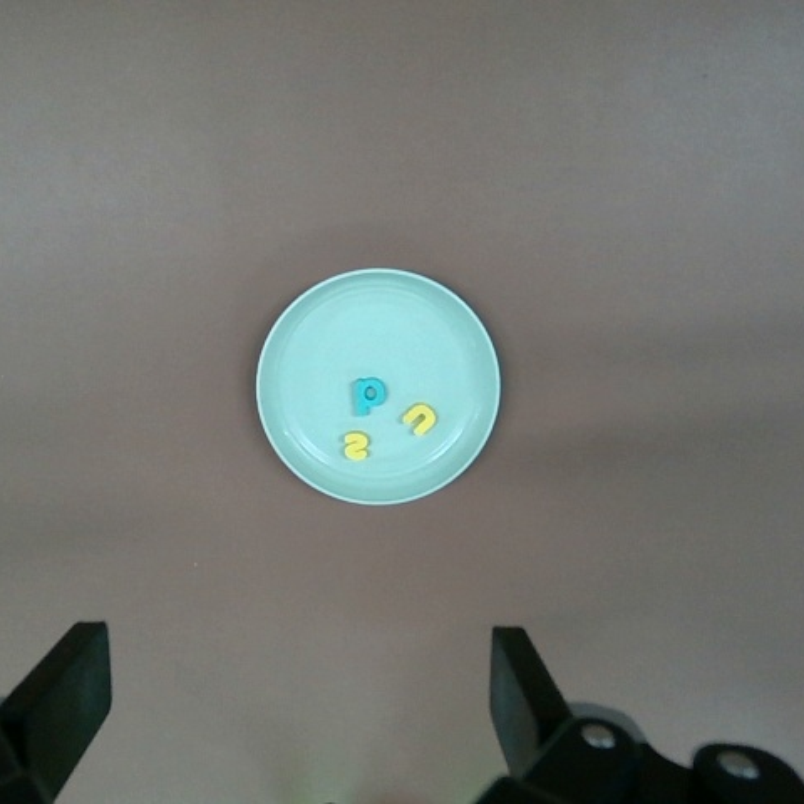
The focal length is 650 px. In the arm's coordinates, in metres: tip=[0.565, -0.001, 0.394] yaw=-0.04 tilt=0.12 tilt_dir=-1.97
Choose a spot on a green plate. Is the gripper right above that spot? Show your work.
Green plate: at (310, 325)
Spot straight below the gripper: (352, 367)
Error right in the image ≈ -0.033 m
Error up in the image ≈ 0.036 m
Image right, in the arm's axes = (cos(yaw), sin(yaw)) = (cos(-0.04), sin(-0.04)) = (0.999, -0.040)
Image up, in the arm's axes = (-sin(yaw), cos(yaw)) = (0.040, 0.999)
Move = error right × image right + error up × image up = -0.033 × (0.999, -0.040) + 0.036 × (0.040, 0.999) = (-0.032, 0.037) m
Target = tip + move = (0.565, -0.001) + (-0.032, 0.037) = (0.533, 0.036) m
Distance to move = √((-0.032)² + 0.037²) = 0.049 m
Lined up (within 0.02 m)? 0.049 ≥ 0.02, so no
